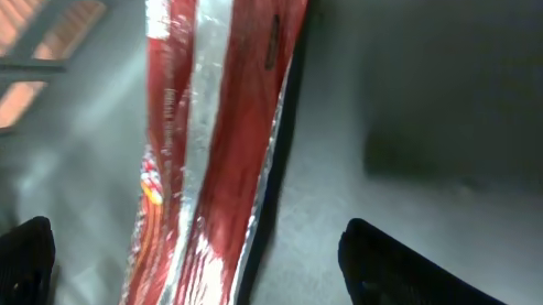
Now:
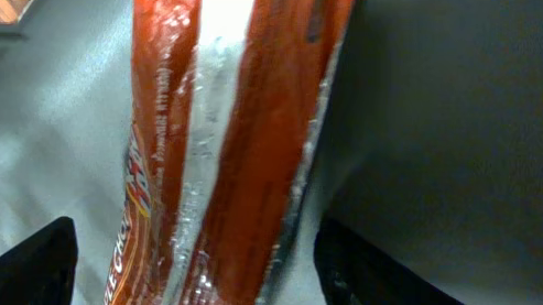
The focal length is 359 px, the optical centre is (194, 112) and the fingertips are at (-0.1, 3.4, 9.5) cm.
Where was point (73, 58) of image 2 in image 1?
[101, 86]
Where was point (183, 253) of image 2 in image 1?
[186, 224]
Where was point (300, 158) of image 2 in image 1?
[266, 147]
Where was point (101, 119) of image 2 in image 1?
[122, 132]
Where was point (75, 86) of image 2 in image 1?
[102, 107]
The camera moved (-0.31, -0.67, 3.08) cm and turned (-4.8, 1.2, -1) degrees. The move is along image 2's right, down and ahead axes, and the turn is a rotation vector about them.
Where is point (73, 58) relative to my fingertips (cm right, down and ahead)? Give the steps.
In image 1: (101, 86)
Lens distortion: small
Corrected for the turn = (101, 86) rotated by (4.8, -1.2, 1) degrees = (93, 54)
Parallax in x = 93 - 73 = 20 px
Pixels from centre = 93 - 194 = -101 px
Depth = (focal length * move right - pixels from centre * move ahead) / parallax = (359 * (-0.31) - (-101) * 3.08) / 20 = (-111.29 - (-311.08)) / 20 = 199.79 / 20 = 10.0 cm
Right of the camera = (x - centre x) * depth / focal length = (73 - 194) * 10.0 / 359 = -3.4 cm
Down from the camera = (y - centre y) * depth / focal length = (58 - 112) * 10.0 / 359 = -1.5 cm
Offset = (right, down, depth) - fingertips = (-3.4, -1.5, 10.0) - (-0.1, 3.4, 9.5) = (-3.3, -4.9, 0.5) cm
Is that point where the fingertips would close? no
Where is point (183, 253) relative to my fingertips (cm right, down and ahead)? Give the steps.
In image 1: (186, 224)
Lens distortion: small
Corrected for the turn = (186, 224) rotated by (4.8, -1.2, 1) degrees = (177, 192)
Parallax in y = 192 - 253 = -61 px
Pixels from centre = 192 - 112 = 80 px
Depth = (focal length * move down - pixels from centre * move ahead) / parallax = (359 * (-0.67) - 80 * 3.08) / (-61) = (-240.53 - 246.4) / (-61) = -486.93 / (-61) = 8.0 cm
Right of the camera = (x - centre x) * depth / focal length = (183 - 194) * 8.0 / 359 = -0.2 cm
Down from the camera = (y - centre y) * depth / focal length = (253 - 112) * 8.0 / 359 = 3.1 cm
Offset = (right, down, depth) - fingertips = (-0.2, 3.1, 8.0) - (-0.1, 3.4, 9.5) = (-0.1, -0.3, -1.5) cm
Is that point where the fingertips would close? yes
